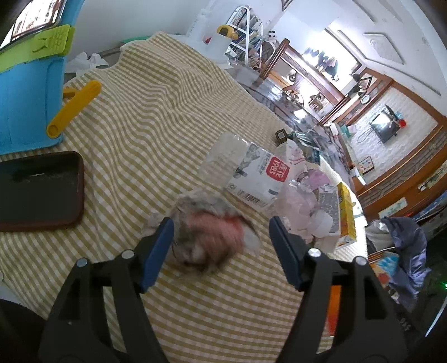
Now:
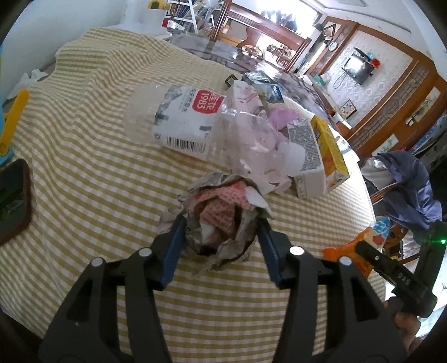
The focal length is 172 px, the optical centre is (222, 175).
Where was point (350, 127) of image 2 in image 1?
[364, 183]
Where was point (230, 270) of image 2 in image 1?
[257, 299]
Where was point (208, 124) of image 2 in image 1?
[275, 190]
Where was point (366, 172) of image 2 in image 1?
[370, 232]
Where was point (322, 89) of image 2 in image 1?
[346, 140]
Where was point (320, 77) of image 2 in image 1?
[347, 128]
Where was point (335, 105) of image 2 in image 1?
[355, 159]
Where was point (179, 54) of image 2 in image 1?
[237, 90]
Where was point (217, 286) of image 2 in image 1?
[245, 309]
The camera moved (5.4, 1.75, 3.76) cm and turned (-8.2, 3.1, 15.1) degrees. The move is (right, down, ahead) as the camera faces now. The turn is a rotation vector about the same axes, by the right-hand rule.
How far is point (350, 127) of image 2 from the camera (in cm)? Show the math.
Match in image 1: (364, 183)
Lens distortion: too large to triangulate
Depth ≈ 207.0 cm
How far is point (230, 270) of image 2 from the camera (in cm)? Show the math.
Match in image 1: (257, 299)
Lens distortion: too large to triangulate
Depth ≈ 13.4 cm
